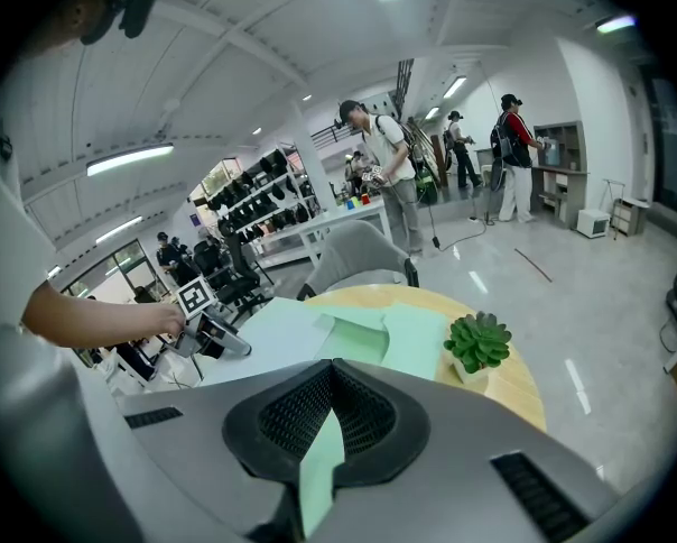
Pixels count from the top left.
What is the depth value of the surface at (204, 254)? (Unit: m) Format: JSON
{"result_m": 2.30}
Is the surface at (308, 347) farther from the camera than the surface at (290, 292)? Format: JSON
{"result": false}
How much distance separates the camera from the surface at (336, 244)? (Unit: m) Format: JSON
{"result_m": 0.88}
